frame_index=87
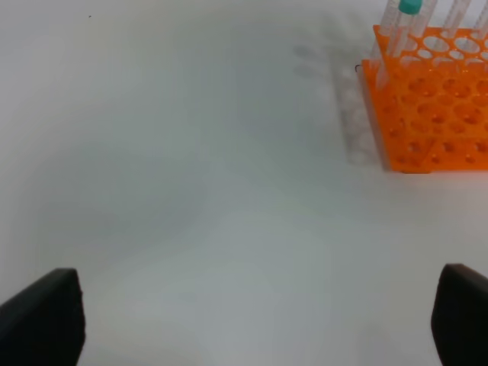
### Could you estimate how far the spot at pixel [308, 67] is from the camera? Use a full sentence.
From the look of it, the spot at pixel [308, 67] is 574 mm from the camera.

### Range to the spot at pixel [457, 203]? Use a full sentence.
Along the camera's viewing axis, the spot at pixel [457, 203] is 462 mm out.

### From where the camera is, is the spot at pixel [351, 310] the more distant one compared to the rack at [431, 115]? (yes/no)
No.

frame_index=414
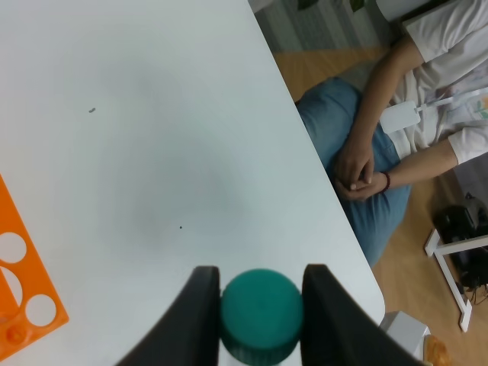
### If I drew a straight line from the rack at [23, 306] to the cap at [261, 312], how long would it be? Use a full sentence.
Measured in 3D, the distance from the rack at [23, 306] to the cap at [261, 312] is 163 mm.

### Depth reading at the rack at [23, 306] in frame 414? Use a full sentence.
Measured from the camera, the rack at [23, 306] in frame 414 is 225 mm away.

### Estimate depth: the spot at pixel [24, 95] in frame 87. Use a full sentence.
Seen from the camera, the spot at pixel [24, 95] in frame 87 lies at a depth of 510 mm.

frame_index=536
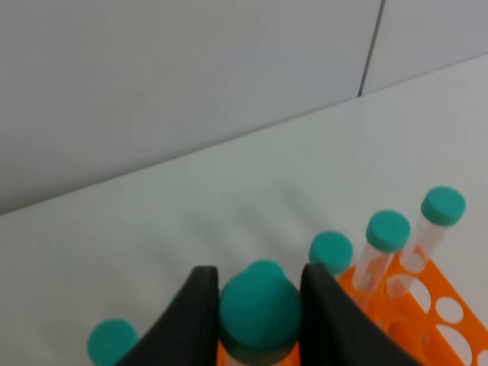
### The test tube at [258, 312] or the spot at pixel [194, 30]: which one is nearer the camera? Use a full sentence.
Checking the test tube at [258, 312] against the spot at pixel [194, 30], the one with less depth is the test tube at [258, 312].

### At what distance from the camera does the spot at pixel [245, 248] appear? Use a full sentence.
The scene depth at the spot at pixel [245, 248] is 360 mm.

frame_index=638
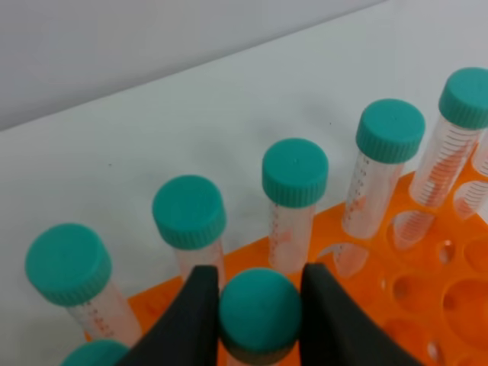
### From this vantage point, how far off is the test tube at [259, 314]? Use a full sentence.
Along the camera's viewing axis, the test tube at [259, 314] is 107 mm out.

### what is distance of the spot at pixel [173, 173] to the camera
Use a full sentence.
From the lens, the spot at pixel [173, 173] is about 290 mm away.

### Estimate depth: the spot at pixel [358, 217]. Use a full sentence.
From where the picture was taken, the spot at pixel [358, 217] is about 187 mm away.

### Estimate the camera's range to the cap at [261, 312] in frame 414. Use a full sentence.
From the lens, the cap at [261, 312] in frame 414 is about 109 mm away.

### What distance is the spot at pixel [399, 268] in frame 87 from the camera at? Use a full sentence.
From the lens, the spot at pixel [399, 268] in frame 87 is about 412 mm away.

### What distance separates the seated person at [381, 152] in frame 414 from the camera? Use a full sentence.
The camera sees the seated person at [381, 152] in frame 414 at a depth of 1087 mm.

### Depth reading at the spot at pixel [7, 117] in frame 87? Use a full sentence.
The spot at pixel [7, 117] in frame 87 has a depth from the camera of 488 mm.

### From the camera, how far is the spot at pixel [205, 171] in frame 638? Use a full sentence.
The spot at pixel [205, 171] in frame 638 appears at a camera distance of 291 mm.

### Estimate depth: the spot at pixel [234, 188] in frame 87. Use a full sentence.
From where the picture was taken, the spot at pixel [234, 188] in frame 87 is about 452 mm away.

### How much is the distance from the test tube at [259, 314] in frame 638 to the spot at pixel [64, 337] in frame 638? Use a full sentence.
Going straight from the test tube at [259, 314] in frame 638 to the spot at pixel [64, 337] in frame 638 covers 159 mm.

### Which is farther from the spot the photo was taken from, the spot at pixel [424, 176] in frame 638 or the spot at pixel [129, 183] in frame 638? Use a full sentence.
From the camera's viewpoint, the farther of the spot at pixel [424, 176] in frame 638 and the spot at pixel [129, 183] in frame 638 is the spot at pixel [129, 183] in frame 638.

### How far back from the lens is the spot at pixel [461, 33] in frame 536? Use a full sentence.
The camera sees the spot at pixel [461, 33] in frame 536 at a depth of 485 mm.

